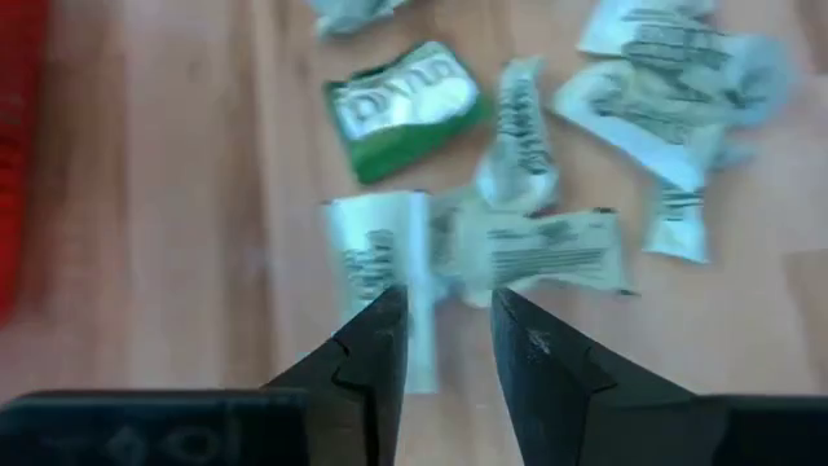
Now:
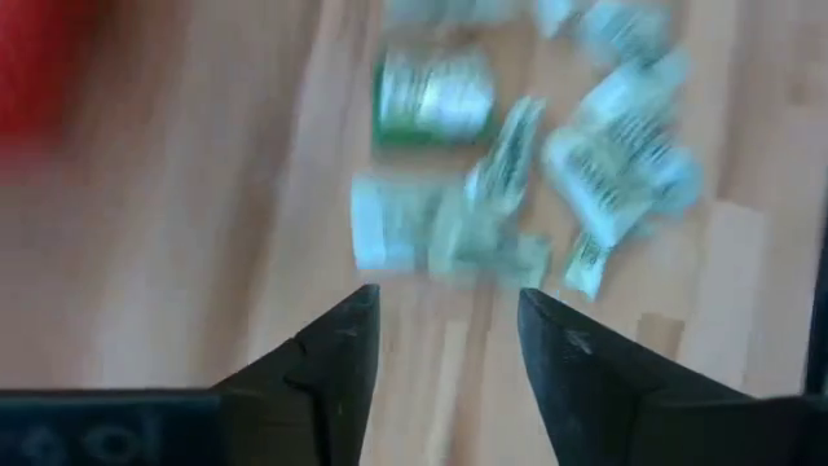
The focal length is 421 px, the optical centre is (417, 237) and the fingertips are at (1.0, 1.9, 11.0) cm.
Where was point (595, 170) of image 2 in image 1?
[633, 105]
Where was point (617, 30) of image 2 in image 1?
out of view
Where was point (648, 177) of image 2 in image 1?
[709, 87]
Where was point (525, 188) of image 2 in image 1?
[557, 161]
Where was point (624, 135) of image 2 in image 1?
[651, 51]
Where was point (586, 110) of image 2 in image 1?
[591, 45]
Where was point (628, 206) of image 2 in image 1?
[697, 133]
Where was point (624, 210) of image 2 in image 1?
[694, 140]
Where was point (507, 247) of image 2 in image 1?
[559, 237]
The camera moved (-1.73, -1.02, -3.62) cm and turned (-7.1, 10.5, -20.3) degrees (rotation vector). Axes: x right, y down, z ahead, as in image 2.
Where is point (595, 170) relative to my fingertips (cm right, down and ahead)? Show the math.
In image 1: (633, 105)
Lens distortion: small
Corrected for the turn = (633, 105) rotated by (7.1, -10.5, 20.3) degrees = (588, 127)
Disparity in y = 127 − 170 = -43 px
Pixels from centre = 127 − 237 = -110 px
Depth = (focal length × move down − pixels from centre × move ahead) / disparity = (421 × (-1.02) − (-110) × (-3.62)) / (-43) = (-429.42 − 398.2) / (-43) = -827.62 / (-43) = 19.2 cm
Right of the camera = (x − centre x) × depth / focal length = (595 − 417) × 19.2 / 421 = 8.1 cm
Down from the camera = (y − centre y) × depth / focal length = (170 − 237) × 19.2 / 421 = -3.1 cm
Offset = (right, down, depth) − fingertips = (8.1, -3.1, 19.2) − (1.0, 1.9, 11.0) = (7.1, -5.0, 8.2) cm
Would the fingertips close on that exact spot? no
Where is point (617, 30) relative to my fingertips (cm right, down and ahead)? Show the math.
In image 1: out of view, so can't triangulate
Depth by eye ≈ 20.6 cm
Right of the camera ≈ 9.9 cm
Down from the camera ≈ -10.3 cm
Offset = (right, down, depth) − fingertips = (9.9, -10.3, 20.6) − (1.0, 1.9, 11.0) = (8.9, -12.2, 9.6) cm
Would the fingertips close on that exact spot? no
